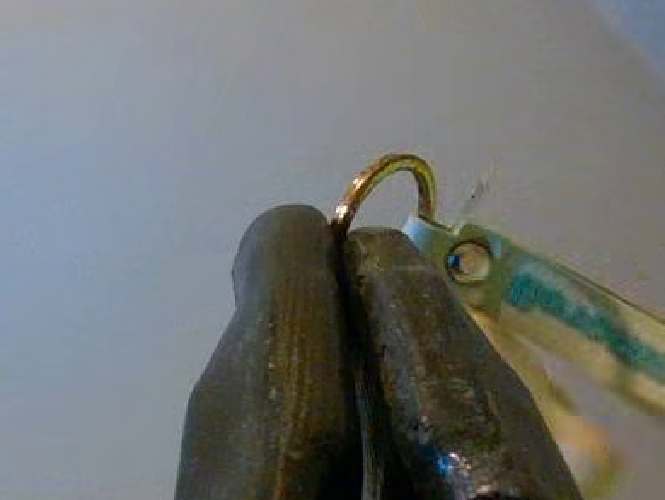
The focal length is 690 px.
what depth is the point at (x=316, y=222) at 9.2 centimetres from the camera.
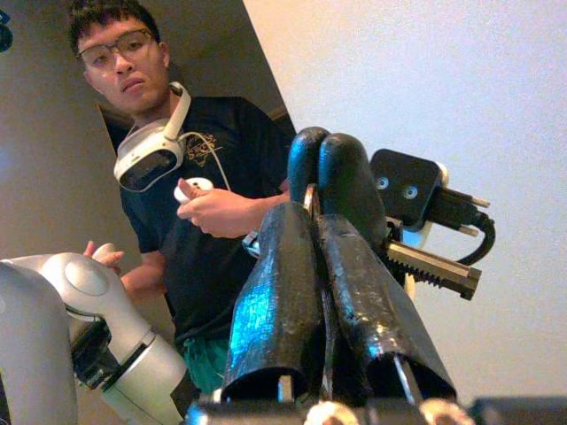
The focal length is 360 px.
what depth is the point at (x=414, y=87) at 50.6 centimetres from the camera.
